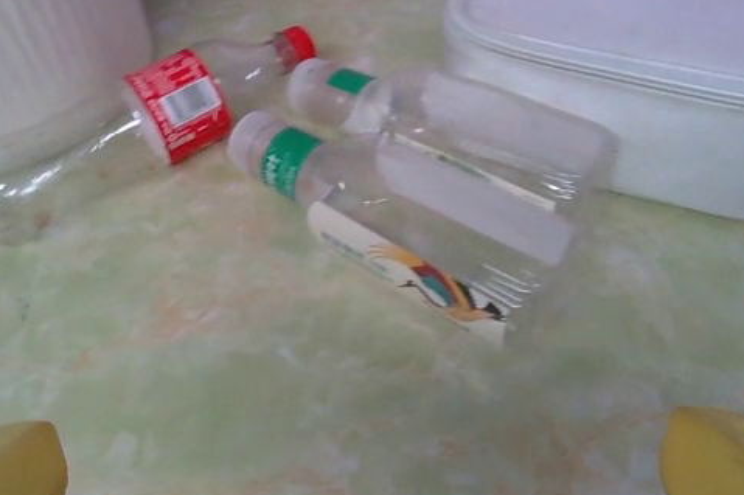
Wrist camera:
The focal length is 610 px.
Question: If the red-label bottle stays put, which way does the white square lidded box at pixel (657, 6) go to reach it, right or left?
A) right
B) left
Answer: B

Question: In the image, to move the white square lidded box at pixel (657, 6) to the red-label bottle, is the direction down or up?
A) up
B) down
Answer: B

